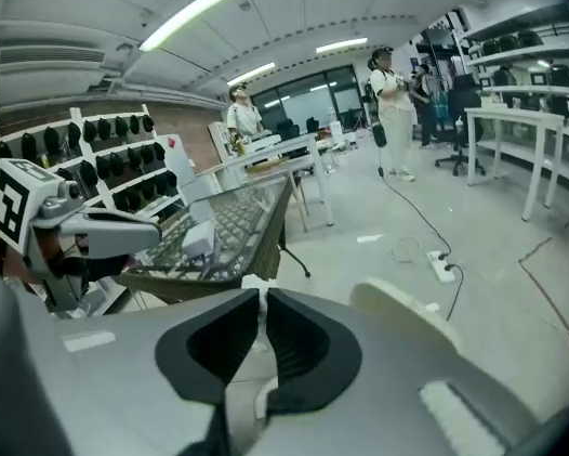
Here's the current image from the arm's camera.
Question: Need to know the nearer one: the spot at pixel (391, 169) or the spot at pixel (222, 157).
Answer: The spot at pixel (391, 169)

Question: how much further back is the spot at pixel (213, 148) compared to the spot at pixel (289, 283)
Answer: Roughly 2.84 meters

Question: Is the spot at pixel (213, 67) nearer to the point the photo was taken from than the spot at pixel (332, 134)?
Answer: Yes

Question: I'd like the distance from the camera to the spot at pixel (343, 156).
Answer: Roughly 3.49 meters

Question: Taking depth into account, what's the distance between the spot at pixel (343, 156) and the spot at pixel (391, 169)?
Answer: Roughly 1.72 meters

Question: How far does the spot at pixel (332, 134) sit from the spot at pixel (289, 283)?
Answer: Roughly 4.65 meters

